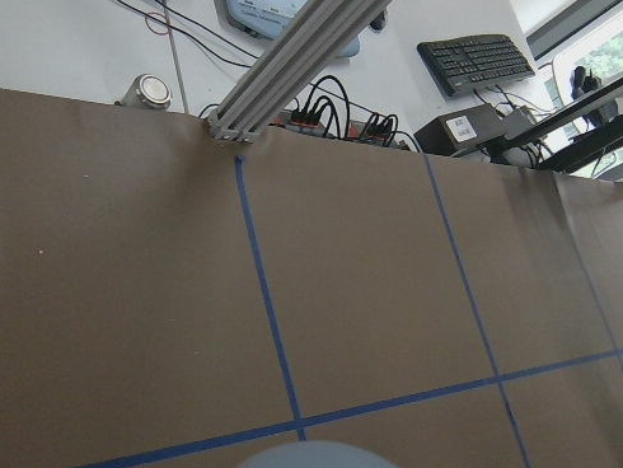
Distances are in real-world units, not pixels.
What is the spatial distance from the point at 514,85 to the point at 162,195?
3.933ft

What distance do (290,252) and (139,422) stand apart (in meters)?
0.295

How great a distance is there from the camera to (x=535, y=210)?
3.936ft

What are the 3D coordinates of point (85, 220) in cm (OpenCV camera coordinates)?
(-23.8, -1.4, 61.4)

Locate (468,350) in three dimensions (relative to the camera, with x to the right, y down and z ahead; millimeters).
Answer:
(239, 178, 906)

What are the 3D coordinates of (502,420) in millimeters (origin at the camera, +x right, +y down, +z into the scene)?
(287, 280, 888)

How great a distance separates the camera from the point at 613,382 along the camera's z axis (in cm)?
111.9

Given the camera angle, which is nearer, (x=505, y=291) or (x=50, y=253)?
(x=50, y=253)

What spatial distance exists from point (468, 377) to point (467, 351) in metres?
0.040

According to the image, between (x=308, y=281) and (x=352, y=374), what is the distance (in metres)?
0.131

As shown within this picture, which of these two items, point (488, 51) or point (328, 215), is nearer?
point (328, 215)

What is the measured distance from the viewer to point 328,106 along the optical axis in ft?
3.566

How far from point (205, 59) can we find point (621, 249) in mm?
1010

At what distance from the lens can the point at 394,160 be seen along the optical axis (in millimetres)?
983

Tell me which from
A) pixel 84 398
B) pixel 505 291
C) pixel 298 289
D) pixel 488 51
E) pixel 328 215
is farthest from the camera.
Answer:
pixel 488 51

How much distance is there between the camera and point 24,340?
1.745 ft

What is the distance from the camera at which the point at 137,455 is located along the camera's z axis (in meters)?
0.551

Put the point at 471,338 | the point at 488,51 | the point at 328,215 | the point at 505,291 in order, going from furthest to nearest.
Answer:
the point at 488,51 > the point at 505,291 > the point at 471,338 > the point at 328,215

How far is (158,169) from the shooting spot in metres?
0.695

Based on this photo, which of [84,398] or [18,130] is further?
[18,130]

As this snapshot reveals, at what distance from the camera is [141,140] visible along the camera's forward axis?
696mm

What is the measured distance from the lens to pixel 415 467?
75.0cm

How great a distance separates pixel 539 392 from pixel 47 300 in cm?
77.6
